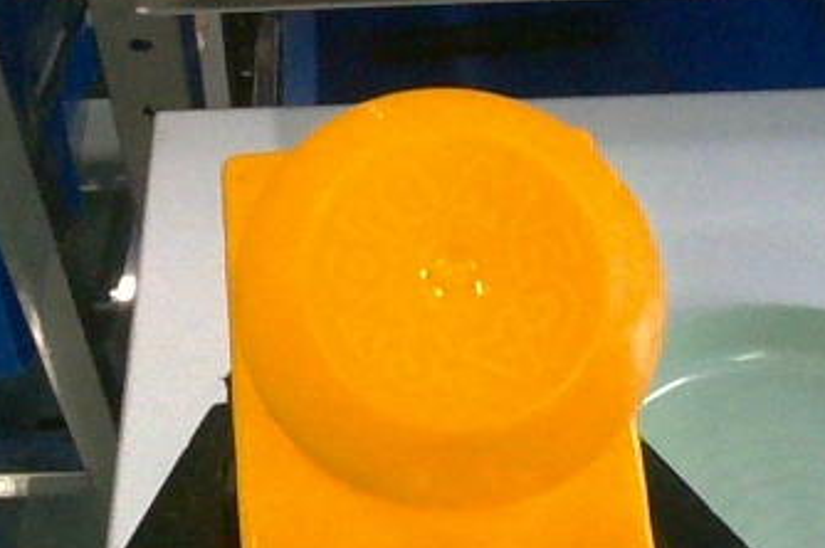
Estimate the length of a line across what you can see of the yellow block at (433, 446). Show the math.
Physical span: about 2.9 cm
Edge pixels: (238, 456), (635, 437)
Span in the image = sqrt((635 - 238)^2 + (456 - 437)^2) = 397 px
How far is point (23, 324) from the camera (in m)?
0.911
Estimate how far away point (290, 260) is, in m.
0.067
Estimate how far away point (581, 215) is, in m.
0.068
